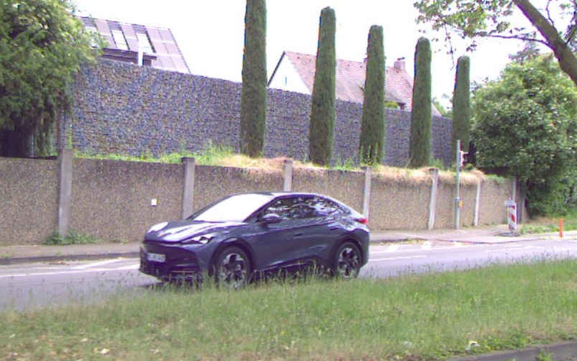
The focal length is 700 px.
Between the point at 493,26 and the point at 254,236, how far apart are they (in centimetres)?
505

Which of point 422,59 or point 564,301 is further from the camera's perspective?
point 422,59

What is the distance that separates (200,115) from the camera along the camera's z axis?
24.5 metres

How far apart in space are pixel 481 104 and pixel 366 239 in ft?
78.0

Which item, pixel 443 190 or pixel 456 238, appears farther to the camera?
pixel 443 190

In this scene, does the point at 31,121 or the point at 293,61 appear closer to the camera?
the point at 31,121

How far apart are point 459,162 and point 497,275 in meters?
21.1

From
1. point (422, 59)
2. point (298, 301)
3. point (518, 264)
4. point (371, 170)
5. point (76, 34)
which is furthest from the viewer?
point (422, 59)

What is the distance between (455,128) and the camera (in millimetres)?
34611

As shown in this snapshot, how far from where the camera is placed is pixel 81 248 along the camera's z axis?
51.8ft

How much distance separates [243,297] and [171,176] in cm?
1200

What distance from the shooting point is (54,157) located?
674 inches

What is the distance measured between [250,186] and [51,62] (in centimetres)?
747

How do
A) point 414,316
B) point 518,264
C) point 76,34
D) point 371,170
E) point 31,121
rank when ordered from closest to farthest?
point 414,316, point 518,264, point 31,121, point 76,34, point 371,170

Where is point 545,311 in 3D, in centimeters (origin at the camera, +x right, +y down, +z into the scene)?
(271, 136, 807)

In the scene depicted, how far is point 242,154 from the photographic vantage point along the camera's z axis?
22.4m

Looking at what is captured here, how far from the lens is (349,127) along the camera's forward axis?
30725 mm

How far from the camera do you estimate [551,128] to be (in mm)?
34840

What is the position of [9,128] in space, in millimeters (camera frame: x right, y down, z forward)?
(-7601, -1376, 18376)

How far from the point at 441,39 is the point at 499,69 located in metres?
25.5

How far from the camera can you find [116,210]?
18.6 metres

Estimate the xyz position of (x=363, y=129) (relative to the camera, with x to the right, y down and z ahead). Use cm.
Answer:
(296, -198, 2954)

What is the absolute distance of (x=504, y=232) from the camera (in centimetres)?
2752
